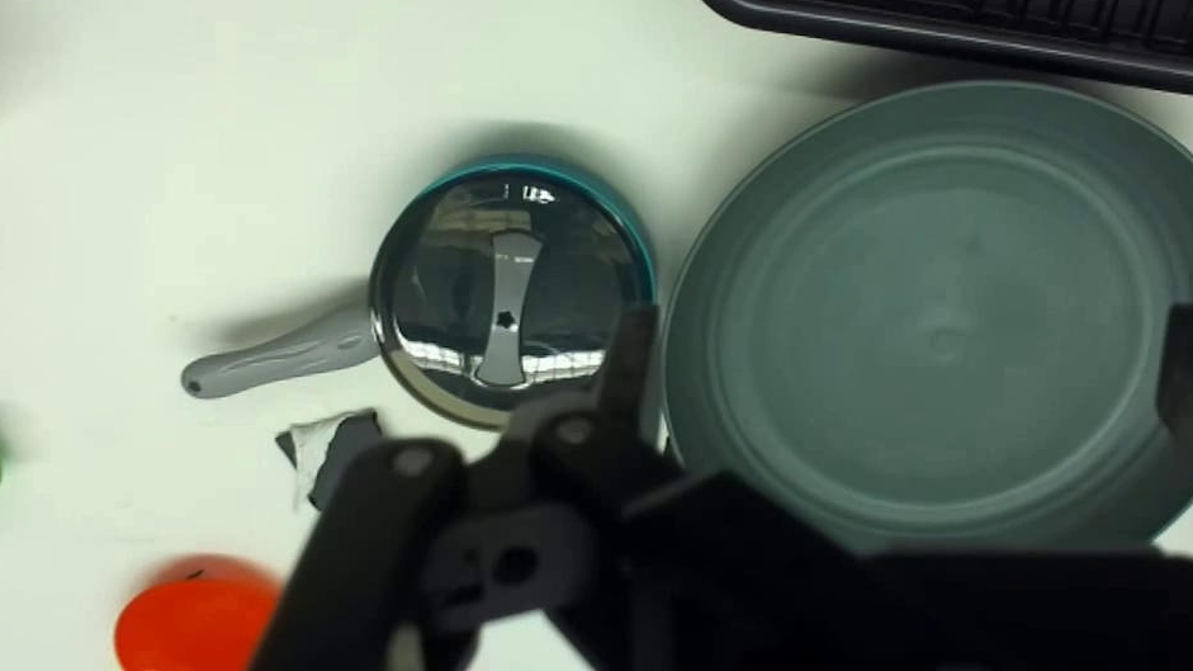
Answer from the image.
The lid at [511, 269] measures 12cm across.
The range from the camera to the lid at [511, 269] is 37cm.
